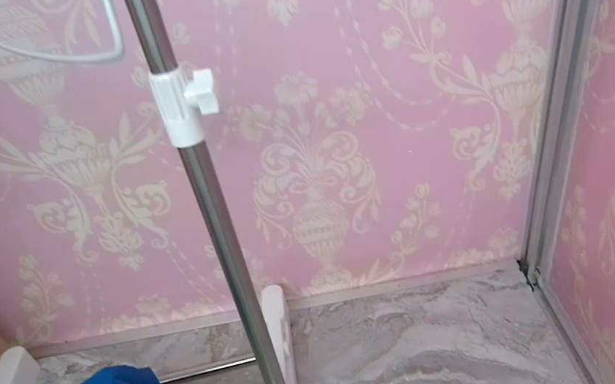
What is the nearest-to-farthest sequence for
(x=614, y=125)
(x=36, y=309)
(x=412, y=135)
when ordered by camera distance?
(x=614, y=125)
(x=412, y=135)
(x=36, y=309)

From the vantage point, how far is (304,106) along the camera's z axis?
625 millimetres

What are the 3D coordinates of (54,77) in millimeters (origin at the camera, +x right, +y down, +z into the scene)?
(-277, -113, 598)

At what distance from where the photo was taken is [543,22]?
0.586 metres

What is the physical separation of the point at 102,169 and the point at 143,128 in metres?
0.080

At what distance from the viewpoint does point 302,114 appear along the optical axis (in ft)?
2.070

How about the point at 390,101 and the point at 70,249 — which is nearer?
the point at 390,101

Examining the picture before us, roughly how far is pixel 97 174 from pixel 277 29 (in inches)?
11.28

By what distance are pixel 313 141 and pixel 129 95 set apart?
220 millimetres

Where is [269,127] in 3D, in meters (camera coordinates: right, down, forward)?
(-0.043, -0.071, 0.636)

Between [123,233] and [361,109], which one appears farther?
[123,233]

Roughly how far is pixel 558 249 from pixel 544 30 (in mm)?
295

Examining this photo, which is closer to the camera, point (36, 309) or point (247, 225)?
point (247, 225)

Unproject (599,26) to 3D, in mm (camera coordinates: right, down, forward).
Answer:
(328, -170, 549)

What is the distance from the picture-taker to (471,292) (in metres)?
0.706

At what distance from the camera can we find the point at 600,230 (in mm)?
580

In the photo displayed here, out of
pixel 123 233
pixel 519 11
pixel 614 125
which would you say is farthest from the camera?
pixel 123 233

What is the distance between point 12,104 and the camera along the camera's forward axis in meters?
0.611

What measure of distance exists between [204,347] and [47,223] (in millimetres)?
259

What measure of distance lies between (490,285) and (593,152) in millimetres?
230

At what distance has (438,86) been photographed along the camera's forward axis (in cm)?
61.9

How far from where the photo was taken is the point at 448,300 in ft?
2.308

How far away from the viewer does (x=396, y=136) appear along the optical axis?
650mm
